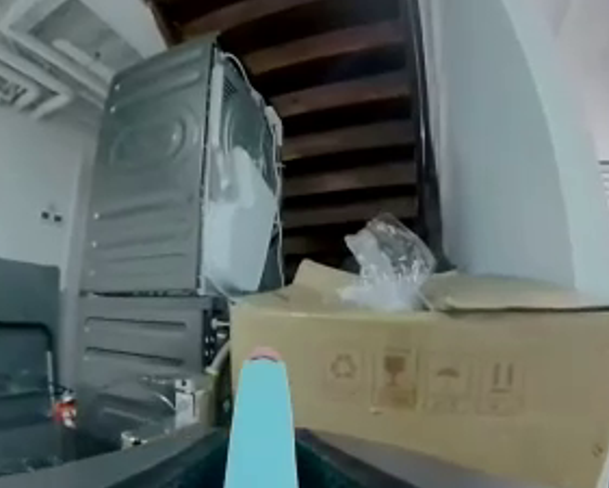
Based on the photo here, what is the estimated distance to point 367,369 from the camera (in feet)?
1.24

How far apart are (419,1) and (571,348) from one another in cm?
188.6

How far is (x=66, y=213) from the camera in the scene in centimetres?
213.6

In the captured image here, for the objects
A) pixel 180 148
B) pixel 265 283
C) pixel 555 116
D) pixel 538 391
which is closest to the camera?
pixel 538 391

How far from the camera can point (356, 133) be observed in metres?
1.98

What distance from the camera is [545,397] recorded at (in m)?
0.31

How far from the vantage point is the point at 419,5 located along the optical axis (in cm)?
151.5

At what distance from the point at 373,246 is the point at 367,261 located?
2.8 cm

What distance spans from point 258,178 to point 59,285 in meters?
1.79

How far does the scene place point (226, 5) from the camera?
151.1 centimetres

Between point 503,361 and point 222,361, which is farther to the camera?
point 222,361

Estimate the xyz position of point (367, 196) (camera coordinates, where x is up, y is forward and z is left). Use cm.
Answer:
(34.3, 234.1, -45.2)

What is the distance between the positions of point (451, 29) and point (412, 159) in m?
0.93

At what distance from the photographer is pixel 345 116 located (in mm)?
1900

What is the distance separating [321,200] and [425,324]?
2100 millimetres

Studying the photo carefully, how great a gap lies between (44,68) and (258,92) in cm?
163.0

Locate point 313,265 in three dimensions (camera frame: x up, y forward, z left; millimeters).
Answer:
(-62, 932, -25)

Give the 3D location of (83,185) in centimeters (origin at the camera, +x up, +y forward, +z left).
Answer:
(49.4, 229.9, 176.8)

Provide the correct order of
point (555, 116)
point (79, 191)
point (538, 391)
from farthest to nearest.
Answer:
point (79, 191) > point (555, 116) > point (538, 391)

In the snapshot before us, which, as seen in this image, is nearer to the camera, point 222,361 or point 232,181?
point 222,361

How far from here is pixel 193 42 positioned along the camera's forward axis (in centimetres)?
94.7

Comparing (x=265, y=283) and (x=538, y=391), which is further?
(x=265, y=283)

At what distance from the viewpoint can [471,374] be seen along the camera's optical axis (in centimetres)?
33.8
